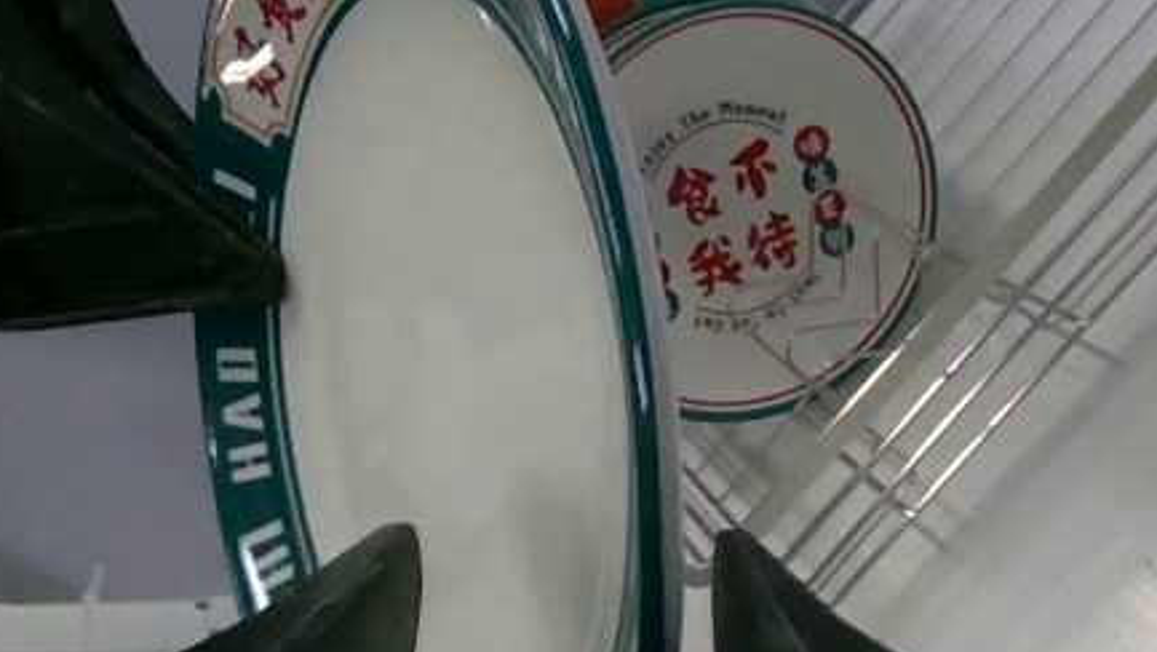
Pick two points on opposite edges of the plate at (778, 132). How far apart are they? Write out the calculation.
True size ≈ 18.0 cm
Edge pixels: (751, 3), (826, 381)
Size in the image = √((826 − 751)² + (381 − 3)²) = 385 px
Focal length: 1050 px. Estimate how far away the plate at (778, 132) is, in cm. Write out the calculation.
Depth = focal length × true size / size in the image = 1050 × 18.0 / 385 = 49.1 cm
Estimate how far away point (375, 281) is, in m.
0.22
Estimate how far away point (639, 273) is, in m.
0.11
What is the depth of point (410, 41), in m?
0.18
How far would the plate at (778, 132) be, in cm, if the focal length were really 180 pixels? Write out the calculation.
Depth = focal length × true size / size in the image = 180 × 18.0 / 385 = 8.4 cm
